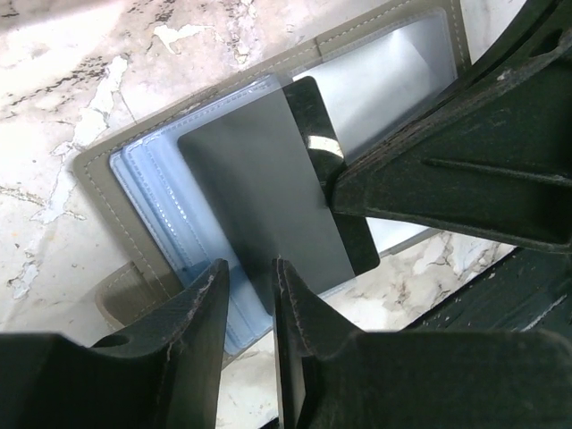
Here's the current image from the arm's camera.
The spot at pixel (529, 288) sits 29 centimetres from the camera.
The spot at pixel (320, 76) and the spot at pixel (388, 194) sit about 6 centimetres from each other.
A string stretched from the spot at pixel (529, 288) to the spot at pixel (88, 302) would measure 30 centimetres.
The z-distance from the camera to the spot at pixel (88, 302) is 13 centimetres.
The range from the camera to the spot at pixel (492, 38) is 22 centimetres.
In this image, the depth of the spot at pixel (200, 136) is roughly 13 centimetres.
